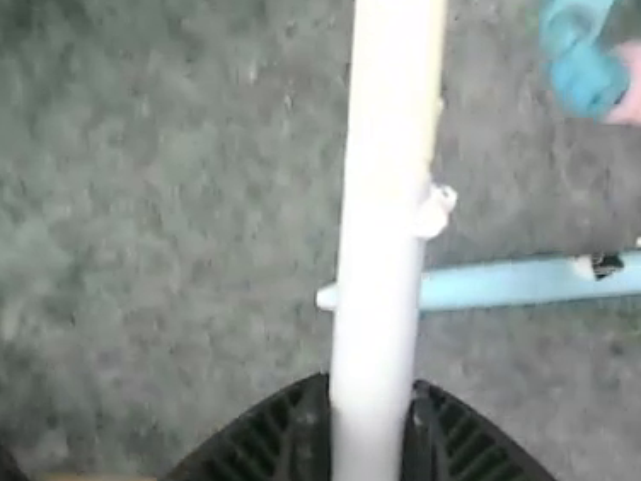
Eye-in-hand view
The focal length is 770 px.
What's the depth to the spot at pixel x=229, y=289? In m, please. About 0.215 meters.
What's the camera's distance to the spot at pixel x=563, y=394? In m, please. About 0.216 meters.
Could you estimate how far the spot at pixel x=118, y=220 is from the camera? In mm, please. About 214 millimeters.
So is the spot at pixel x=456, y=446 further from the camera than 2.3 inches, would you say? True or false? True.
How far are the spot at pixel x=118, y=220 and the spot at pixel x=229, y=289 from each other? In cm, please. About 3.4 centimeters.
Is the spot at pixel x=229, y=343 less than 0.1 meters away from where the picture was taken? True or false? False.
